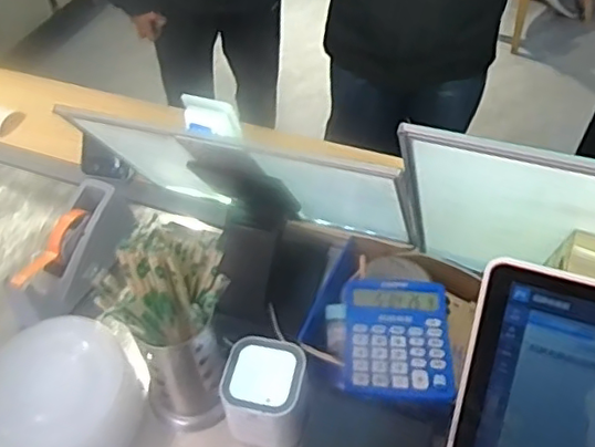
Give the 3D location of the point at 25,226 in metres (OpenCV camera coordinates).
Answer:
(-0.455, 0.001, 1.081)

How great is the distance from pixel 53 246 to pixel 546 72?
195.4cm

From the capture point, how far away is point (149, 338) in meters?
0.718

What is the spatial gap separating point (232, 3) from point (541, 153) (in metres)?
1.210

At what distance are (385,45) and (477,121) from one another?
1.334 metres

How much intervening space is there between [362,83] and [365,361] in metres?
0.950

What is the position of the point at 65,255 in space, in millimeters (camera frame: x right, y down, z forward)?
(-333, 42, 933)

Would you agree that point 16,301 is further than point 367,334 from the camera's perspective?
Yes

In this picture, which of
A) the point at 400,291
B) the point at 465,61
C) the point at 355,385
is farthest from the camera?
the point at 465,61

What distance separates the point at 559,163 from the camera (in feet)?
1.767

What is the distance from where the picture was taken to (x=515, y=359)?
470mm

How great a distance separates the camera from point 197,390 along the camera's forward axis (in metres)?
0.813

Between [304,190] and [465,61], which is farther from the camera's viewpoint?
[465,61]

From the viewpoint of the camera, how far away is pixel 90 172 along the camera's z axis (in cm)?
114.1

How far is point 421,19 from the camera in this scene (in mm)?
1316

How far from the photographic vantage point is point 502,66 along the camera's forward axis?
246.7 cm

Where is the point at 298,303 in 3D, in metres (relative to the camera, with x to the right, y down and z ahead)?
(0.000, 0.110, 0.949)

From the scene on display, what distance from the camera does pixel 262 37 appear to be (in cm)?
171.1

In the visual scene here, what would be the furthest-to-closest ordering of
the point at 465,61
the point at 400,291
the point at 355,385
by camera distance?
the point at 465,61, the point at 400,291, the point at 355,385

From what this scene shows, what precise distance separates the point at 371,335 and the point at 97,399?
321 mm

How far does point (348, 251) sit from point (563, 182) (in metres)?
0.385

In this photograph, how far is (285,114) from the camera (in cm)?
221.1
